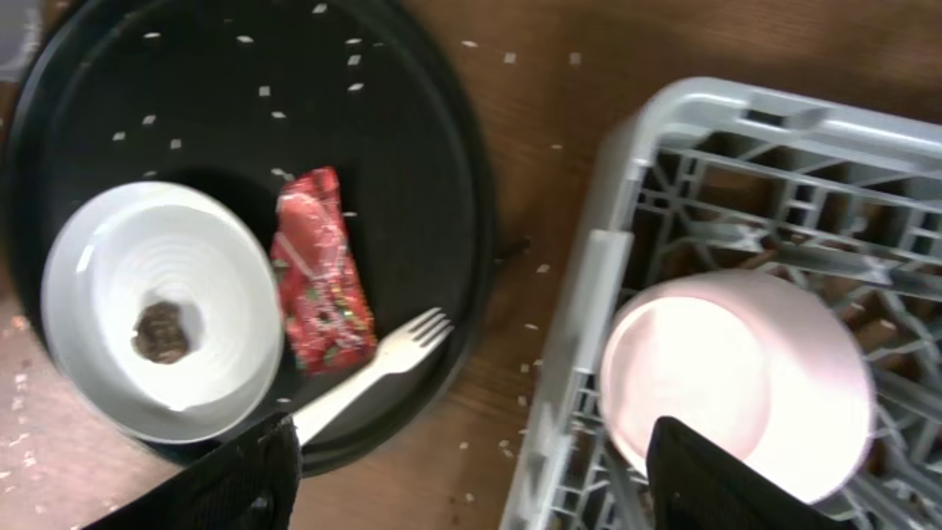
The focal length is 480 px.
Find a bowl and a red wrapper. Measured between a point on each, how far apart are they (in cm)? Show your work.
Bowl: at (155, 249), depth ≈ 35.0 cm
Red wrapper: at (326, 311), depth ≈ 32.5 cm
Gap in the image plane ≈ 14.1 cm
Depth gap = 35.0 − 32.5 = 2.5 cm
Straight-line distance = √(gap in the image plane² + depth gap²) = √(14.1² + 2.5²) = 14.3 cm
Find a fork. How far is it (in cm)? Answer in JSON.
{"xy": [414, 340], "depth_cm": 32.1}
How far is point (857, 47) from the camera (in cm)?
27.4
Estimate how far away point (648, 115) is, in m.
0.201
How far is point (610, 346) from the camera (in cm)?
24.7
